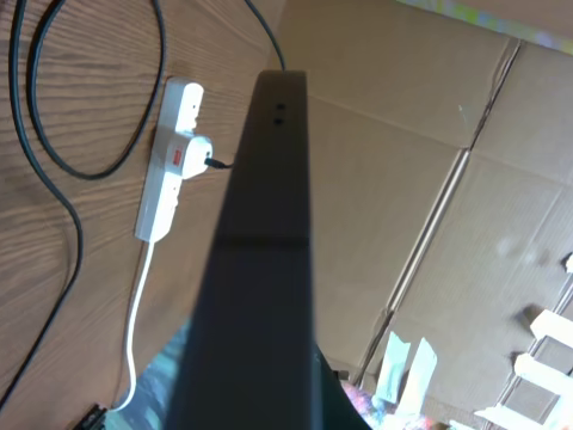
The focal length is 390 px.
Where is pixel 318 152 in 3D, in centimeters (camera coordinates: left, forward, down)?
(-6.7, 84.0, -13.5)

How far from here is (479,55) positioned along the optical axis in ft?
2.44

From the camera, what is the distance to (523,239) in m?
0.80

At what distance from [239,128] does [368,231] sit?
0.35 metres

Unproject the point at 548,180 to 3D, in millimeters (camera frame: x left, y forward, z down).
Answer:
(-513, 772, -67)

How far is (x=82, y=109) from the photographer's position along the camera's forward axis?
317mm

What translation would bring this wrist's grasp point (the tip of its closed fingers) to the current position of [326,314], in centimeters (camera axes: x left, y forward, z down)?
(-9.8, 82.8, 20.2)

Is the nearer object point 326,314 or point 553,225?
point 553,225

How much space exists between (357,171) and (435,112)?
18.9cm

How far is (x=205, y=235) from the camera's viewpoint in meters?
0.82

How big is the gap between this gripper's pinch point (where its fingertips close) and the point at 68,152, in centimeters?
29.9

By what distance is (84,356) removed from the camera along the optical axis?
47.8 centimetres

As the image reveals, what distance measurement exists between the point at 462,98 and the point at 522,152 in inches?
6.17

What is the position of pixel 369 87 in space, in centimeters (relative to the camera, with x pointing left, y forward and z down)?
(-16.7, 79.2, -25.8)

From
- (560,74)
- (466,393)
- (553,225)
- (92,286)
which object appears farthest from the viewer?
(466,393)

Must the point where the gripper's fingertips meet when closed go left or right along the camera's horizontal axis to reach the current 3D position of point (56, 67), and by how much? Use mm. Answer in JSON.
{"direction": "left", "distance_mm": 163}

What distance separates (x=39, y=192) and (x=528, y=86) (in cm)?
81.8

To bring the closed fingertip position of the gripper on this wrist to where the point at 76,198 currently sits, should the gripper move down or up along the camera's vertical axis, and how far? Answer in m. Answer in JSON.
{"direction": "up", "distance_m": 0.049}

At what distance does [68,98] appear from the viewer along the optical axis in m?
0.30

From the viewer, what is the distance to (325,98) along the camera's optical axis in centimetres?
81.3

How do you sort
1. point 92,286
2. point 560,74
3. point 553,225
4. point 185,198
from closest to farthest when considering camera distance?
point 92,286
point 185,198
point 560,74
point 553,225

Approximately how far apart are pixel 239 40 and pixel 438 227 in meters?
0.55

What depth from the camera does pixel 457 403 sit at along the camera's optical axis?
0.92 m

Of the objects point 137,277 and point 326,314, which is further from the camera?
point 326,314

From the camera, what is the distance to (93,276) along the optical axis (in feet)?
1.41

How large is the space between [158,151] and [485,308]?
0.76 meters
